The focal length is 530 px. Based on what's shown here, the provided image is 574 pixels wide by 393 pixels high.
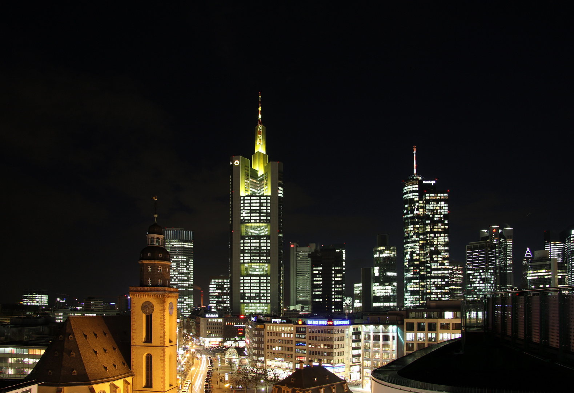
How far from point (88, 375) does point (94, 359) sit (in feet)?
7.60

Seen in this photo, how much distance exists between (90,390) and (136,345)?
762 cm

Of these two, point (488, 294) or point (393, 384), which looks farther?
point (488, 294)

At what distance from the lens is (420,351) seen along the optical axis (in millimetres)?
53188

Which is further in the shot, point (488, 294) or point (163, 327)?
point (163, 327)

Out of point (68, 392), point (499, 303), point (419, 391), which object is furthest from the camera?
point (68, 392)

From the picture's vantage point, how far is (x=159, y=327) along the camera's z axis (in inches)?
2552

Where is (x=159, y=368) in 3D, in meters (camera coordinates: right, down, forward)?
(-15.56, 20.90, 64.06)

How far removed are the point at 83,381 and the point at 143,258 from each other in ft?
51.8

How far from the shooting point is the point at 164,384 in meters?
63.5

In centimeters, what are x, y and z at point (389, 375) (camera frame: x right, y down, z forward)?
(704, 1233, 3619)

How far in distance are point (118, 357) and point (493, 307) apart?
44.0m

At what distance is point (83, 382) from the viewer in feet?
195

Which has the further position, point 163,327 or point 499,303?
point 163,327

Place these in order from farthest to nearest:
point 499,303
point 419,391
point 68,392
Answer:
point 68,392 > point 499,303 > point 419,391

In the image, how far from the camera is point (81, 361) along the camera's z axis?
6050 centimetres

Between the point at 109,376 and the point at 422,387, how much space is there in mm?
43126

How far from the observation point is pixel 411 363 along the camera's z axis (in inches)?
1628

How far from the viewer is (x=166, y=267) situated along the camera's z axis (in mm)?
68312

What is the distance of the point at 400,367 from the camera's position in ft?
133

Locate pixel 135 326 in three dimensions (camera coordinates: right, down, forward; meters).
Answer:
(-18.73, 16.09, 65.06)

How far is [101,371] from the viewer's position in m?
61.6

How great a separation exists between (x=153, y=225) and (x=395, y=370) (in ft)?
133
